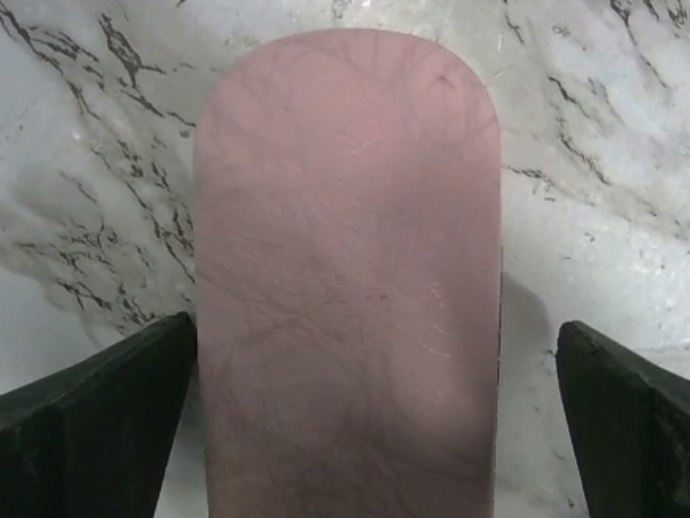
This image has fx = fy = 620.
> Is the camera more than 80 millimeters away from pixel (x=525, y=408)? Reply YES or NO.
YES
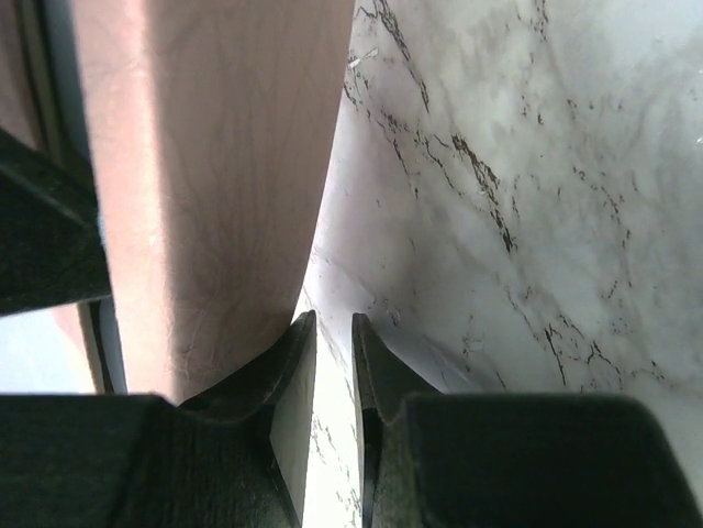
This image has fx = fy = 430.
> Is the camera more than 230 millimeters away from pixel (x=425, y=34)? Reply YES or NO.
NO
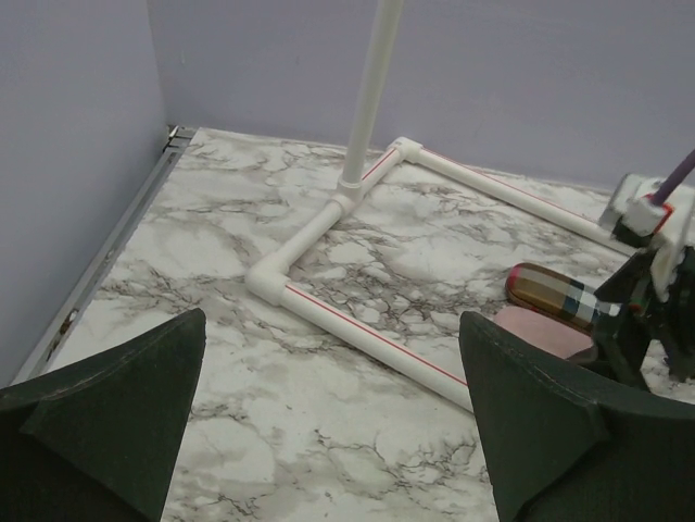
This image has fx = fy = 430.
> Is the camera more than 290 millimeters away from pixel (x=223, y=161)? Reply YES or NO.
YES
